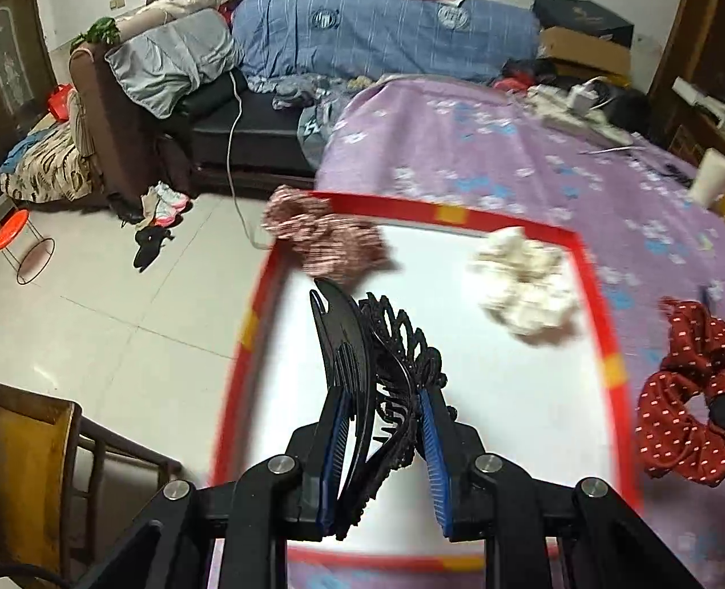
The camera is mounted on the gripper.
Prompt: Checking: how far is the red checked scrunchie @ 326,244 from my camera right now? Reply in plain English.
Response: In this image, the depth of the red checked scrunchie @ 326,244 is roughly 23.9 centimeters.

Prompt: Determine whether the cream scrunchie @ 526,284 is positioned at a distance of less than 50 centimeters from the camera. Yes or no?
Response: Yes.

Prompt: The red-rimmed white tray @ 605,324 and the spot at pixel 291,16: which of them is farther from the lens? Reply in plain English.
Response: Depth comparison of the red-rimmed white tray @ 605,324 and the spot at pixel 291,16: the farther is the spot at pixel 291,16.

Prompt: The red checked scrunchie @ 326,244 is how far from the cream scrunchie @ 526,284? Reply in plain English.
Response: distance from the cream scrunchie @ 526,284 to the red checked scrunchie @ 326,244 is roughly 14.6 centimeters

Prompt: How far back from the spot at pixel 99,375 is the spot at pixel 148,156 along the optical axis? Reply in plain English.
Response: With the spot at pixel 99,375 set to zero depth, the spot at pixel 148,156 sits at 33.1 centimeters.

Prompt: How far back from the lens is the spot at pixel 156,103? Reply in plain English.
Response: The distance from the camera to the spot at pixel 156,103 is 105.7 centimeters.

Prompt: Determine whether the spot at pixel 419,548 or the spot at pixel 594,232 is closer to the camera. Reply in plain English.
Response: In the comparison between the spot at pixel 419,548 and the spot at pixel 594,232, the closer to the camera is the spot at pixel 419,548.

